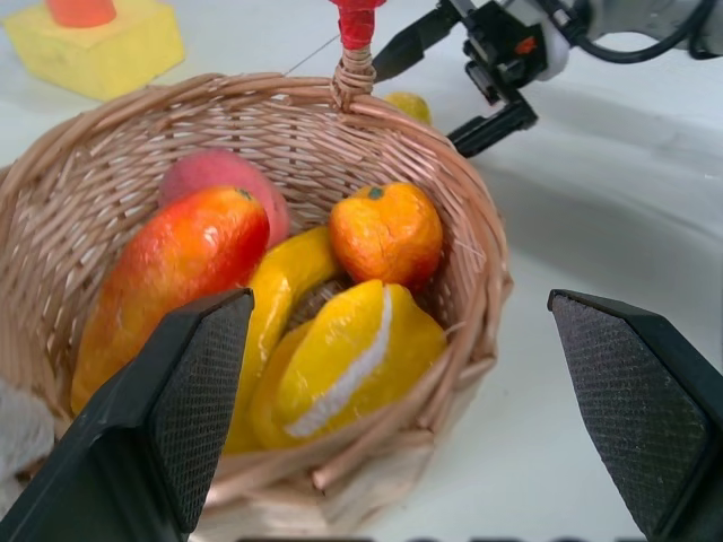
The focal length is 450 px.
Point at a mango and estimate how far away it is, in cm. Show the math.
Location: (168, 264)
Edge pixels: (81, 341), (260, 203)
Span in pixels = sqrt((260 - 81)^2 + (341 - 203)^2) = 226 px
True span: about 9.5 cm
Depth = focal length * true span / span in pixels = 450 * 9.5 / 226 = 18.9 cm
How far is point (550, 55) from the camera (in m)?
0.27
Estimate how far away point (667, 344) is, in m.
0.07
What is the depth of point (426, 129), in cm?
20.8
